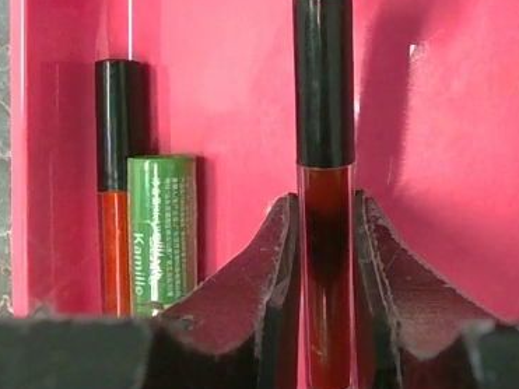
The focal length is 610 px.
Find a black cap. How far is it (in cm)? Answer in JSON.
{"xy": [323, 52], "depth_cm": 12.8}
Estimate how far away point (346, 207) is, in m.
0.139
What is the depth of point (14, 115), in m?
0.164
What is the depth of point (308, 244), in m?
0.140
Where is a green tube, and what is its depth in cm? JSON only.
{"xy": [162, 175], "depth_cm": 16.6}
